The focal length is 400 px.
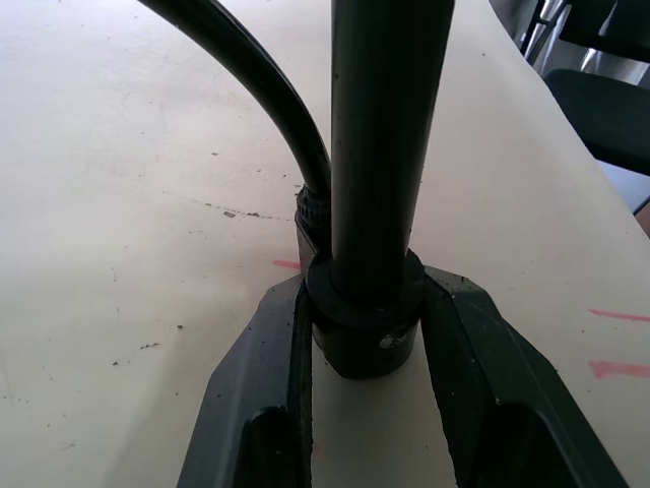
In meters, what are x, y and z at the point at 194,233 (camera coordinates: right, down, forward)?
(-0.042, -0.004, 0.130)

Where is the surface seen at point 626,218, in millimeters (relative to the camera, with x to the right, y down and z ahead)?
(129, -12, 167)

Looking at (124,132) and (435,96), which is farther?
(124,132)

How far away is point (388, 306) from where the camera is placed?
8.2 centimetres

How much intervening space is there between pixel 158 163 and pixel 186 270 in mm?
57

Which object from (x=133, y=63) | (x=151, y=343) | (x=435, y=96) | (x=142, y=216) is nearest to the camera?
(x=435, y=96)

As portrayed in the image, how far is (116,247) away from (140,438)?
60mm

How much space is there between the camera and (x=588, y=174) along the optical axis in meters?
0.192

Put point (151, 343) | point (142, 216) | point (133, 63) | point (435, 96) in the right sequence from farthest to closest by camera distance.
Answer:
point (133, 63)
point (142, 216)
point (151, 343)
point (435, 96)

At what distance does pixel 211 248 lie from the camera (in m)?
0.126

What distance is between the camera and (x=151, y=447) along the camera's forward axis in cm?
8.7

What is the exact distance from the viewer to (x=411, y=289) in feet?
0.277

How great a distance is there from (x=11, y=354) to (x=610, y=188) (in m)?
0.237

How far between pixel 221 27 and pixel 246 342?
2.07 inches

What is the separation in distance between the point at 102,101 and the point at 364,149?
0.554 feet

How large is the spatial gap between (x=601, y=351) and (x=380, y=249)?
8.7 centimetres

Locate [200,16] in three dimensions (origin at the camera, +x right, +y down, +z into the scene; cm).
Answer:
(-2.0, -3.6, 6.2)

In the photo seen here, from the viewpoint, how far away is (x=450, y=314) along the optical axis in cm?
7.4

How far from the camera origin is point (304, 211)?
3.62 inches

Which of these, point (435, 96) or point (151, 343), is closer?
point (435, 96)

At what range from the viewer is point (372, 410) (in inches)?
3.75

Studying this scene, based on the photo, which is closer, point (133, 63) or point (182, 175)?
point (182, 175)

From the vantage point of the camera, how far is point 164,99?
18.6cm
